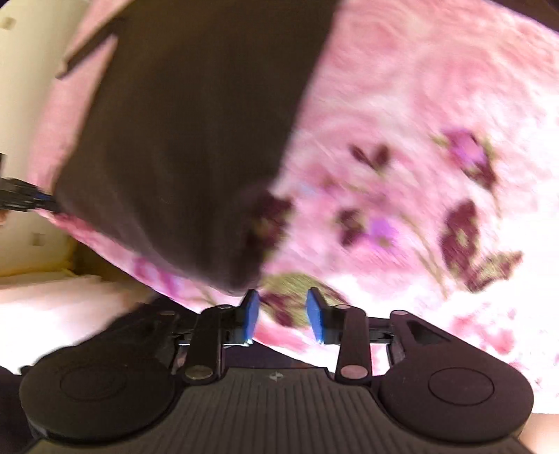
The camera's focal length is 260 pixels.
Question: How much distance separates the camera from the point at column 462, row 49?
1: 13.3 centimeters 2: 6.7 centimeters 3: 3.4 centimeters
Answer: 1

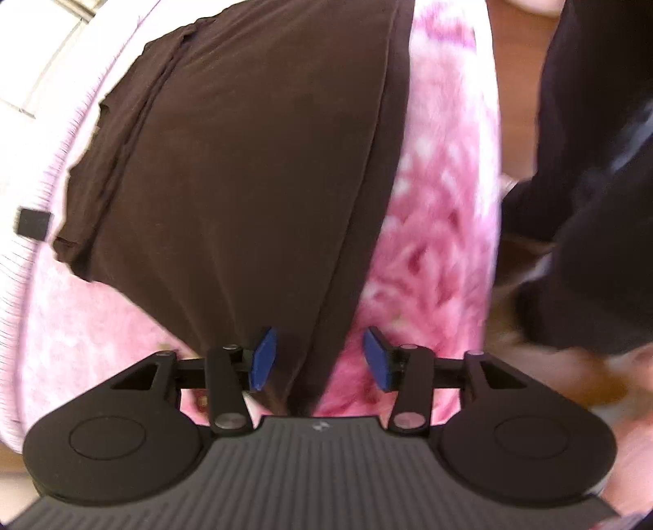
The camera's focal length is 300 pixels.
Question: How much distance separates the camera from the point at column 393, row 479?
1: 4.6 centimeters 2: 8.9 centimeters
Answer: 1

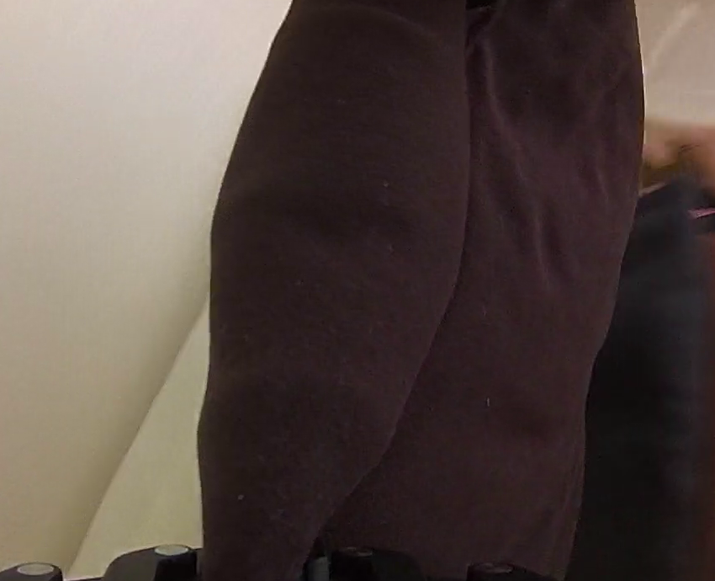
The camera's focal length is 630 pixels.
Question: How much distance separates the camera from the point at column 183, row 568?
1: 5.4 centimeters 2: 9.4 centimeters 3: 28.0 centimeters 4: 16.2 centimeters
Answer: 2

